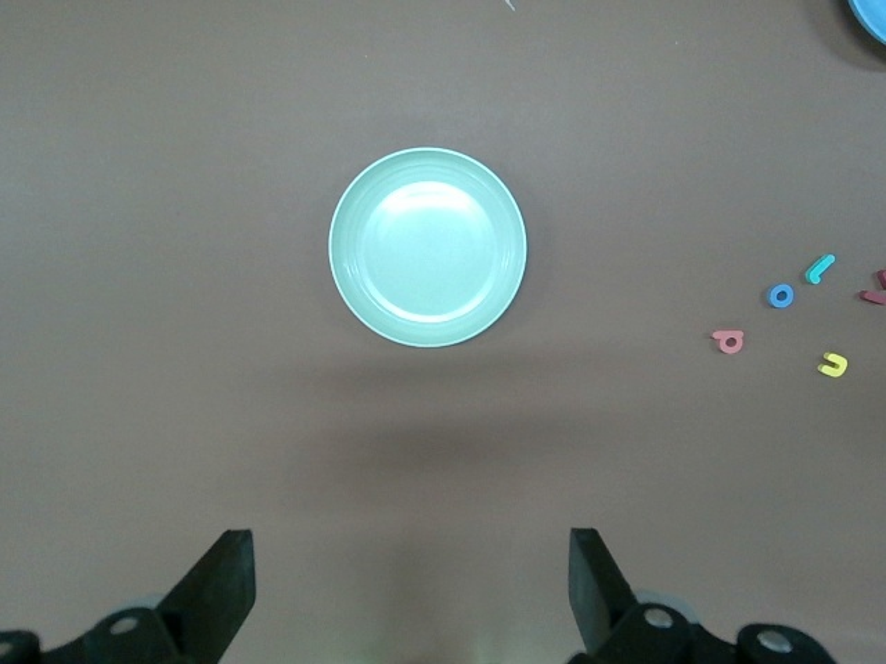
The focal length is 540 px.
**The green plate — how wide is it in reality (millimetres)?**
195mm

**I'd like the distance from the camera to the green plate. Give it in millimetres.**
551mm

